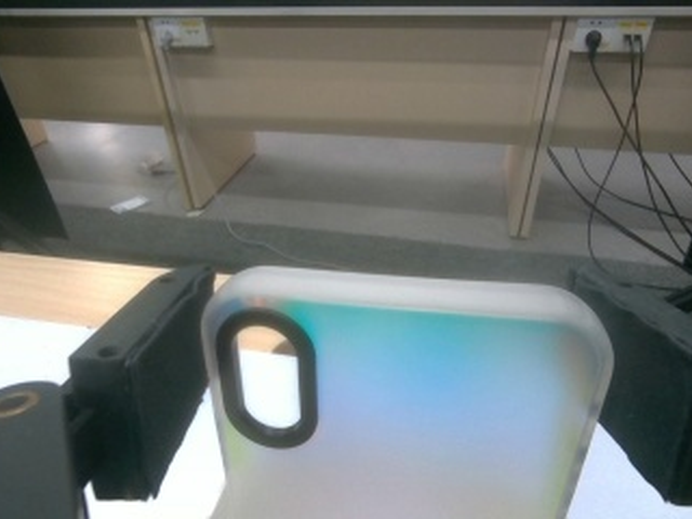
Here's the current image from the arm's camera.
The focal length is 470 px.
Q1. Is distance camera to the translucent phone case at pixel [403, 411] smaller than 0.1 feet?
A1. No.

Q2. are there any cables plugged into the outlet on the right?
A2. yes, some black ones

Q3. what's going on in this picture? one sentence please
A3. a gripper with two dark jaws is holding a translucent, iridescent phone case above a table, with desk panels, power outlets and cables in the background.

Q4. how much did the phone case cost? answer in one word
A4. unknown

